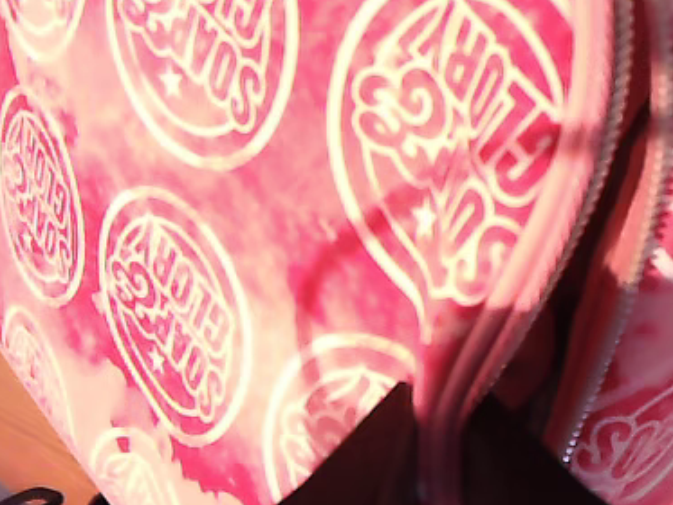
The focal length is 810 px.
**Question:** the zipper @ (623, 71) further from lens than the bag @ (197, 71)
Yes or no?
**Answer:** No

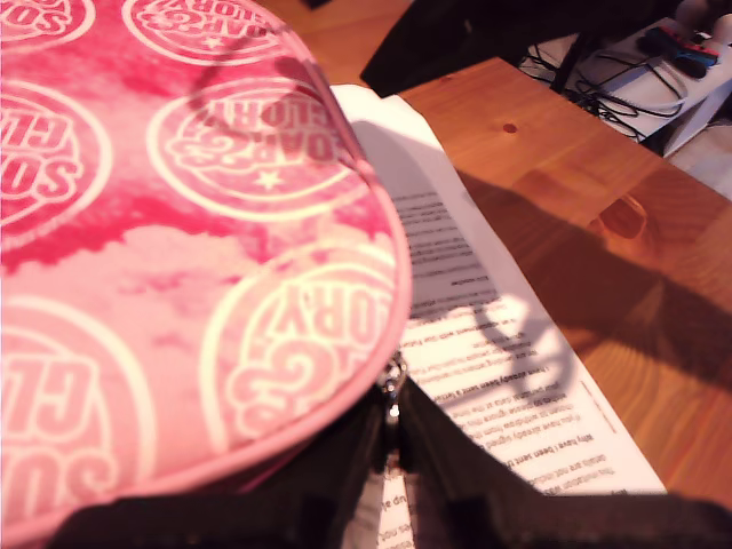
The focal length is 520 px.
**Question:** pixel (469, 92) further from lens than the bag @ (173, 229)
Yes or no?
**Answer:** Yes

